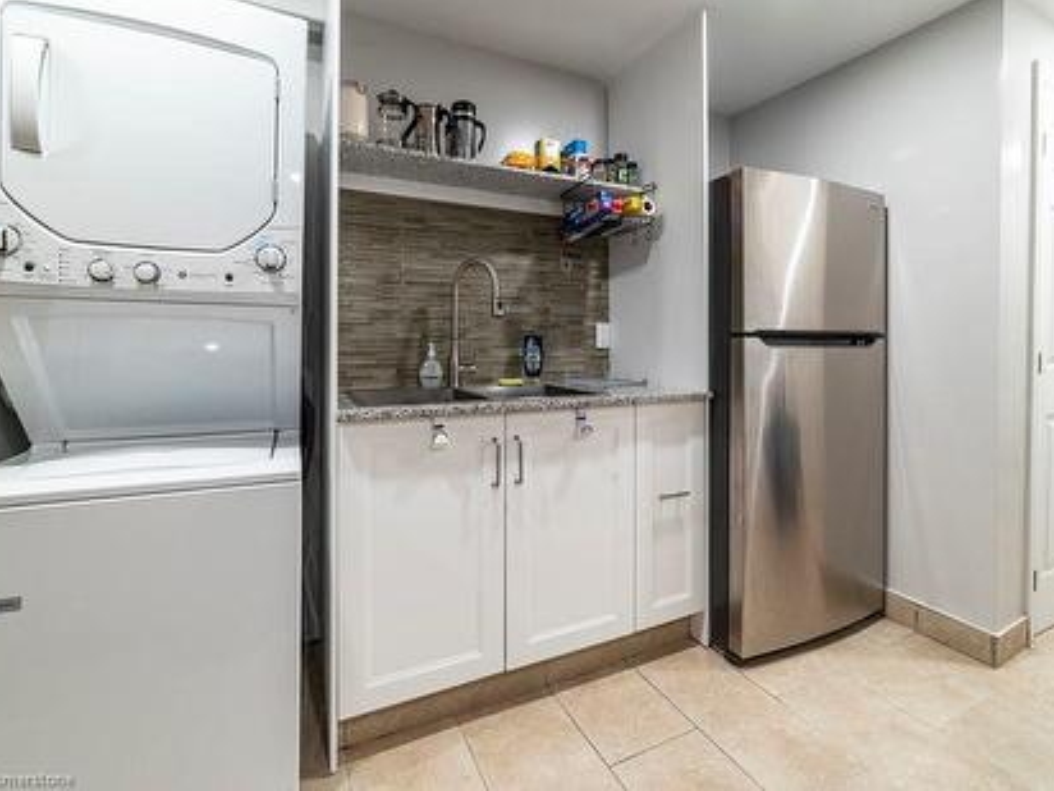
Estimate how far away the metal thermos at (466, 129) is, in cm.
187.5
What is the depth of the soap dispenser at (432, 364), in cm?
199.7
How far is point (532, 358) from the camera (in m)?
2.211
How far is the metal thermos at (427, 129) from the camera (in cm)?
179.5
